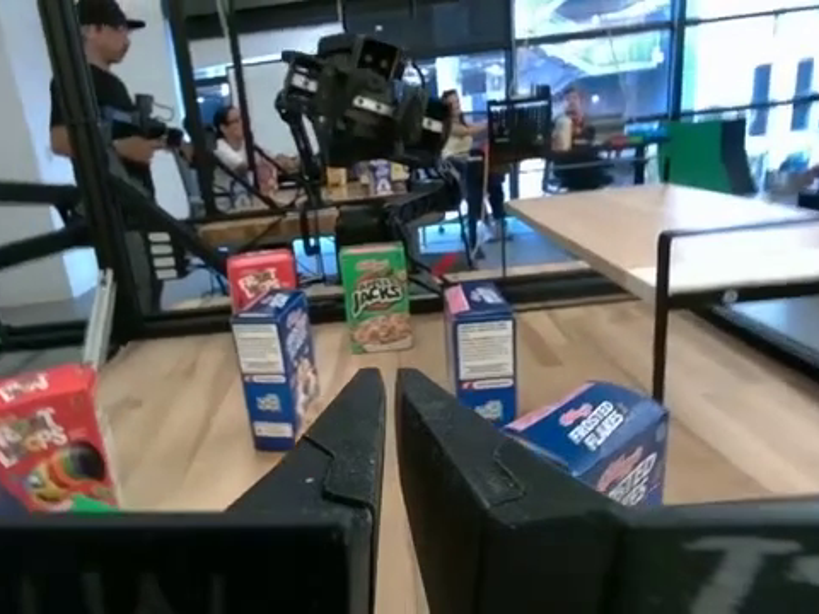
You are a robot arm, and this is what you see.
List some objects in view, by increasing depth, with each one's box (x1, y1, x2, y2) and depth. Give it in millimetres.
blue cereal box: [505, 382, 669, 507]; 220 mm
blue cereal box: [444, 281, 517, 426]; 381 mm
blue cereal box: [232, 290, 319, 450]; 439 mm

